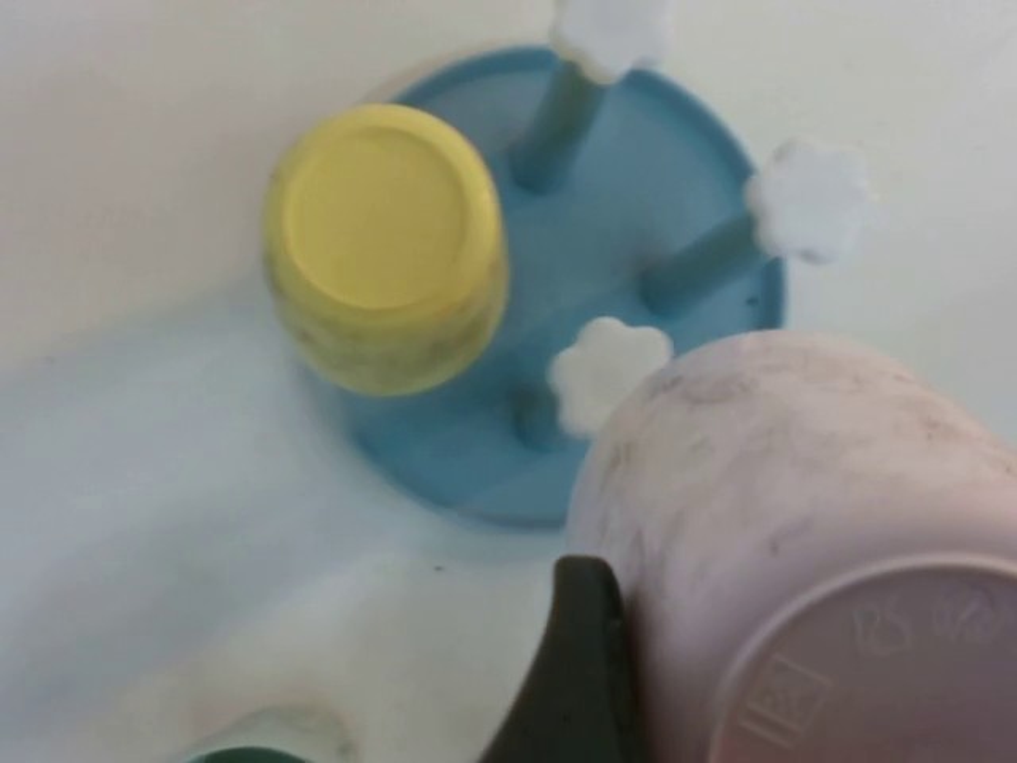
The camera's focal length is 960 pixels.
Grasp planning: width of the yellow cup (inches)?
Approx. 2 in
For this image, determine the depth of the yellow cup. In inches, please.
Approx. 9 in
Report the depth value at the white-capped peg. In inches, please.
Approx. 9 in
